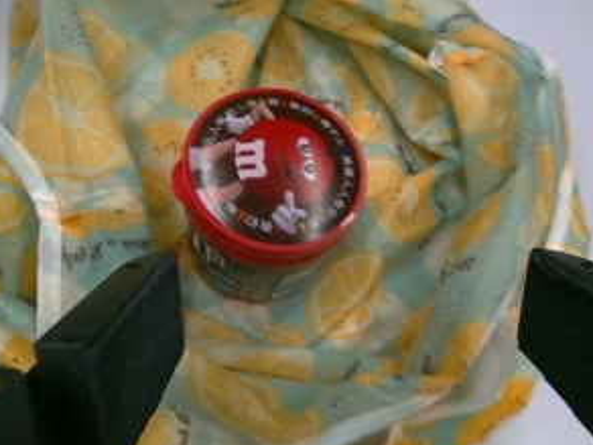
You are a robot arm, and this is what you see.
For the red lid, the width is 62 mm.
